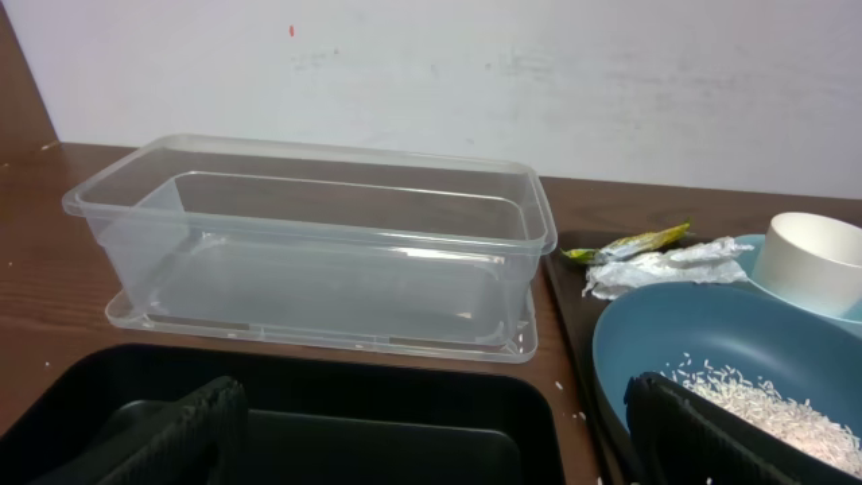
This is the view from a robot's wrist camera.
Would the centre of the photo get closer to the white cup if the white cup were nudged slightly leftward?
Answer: yes
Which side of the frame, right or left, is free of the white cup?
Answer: left
